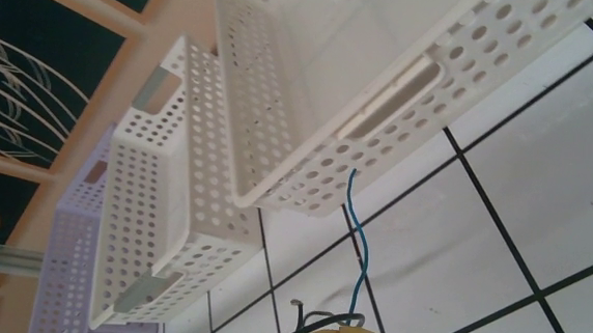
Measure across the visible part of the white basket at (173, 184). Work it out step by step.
Physical size ≈ 30.9 cm
Edges: (170, 318), (203, 51)
Size in the image = √((203 - 170)² + (318 - 51)²) = 269 px
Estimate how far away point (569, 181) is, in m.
0.214
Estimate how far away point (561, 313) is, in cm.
20.0
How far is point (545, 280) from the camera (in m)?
0.209
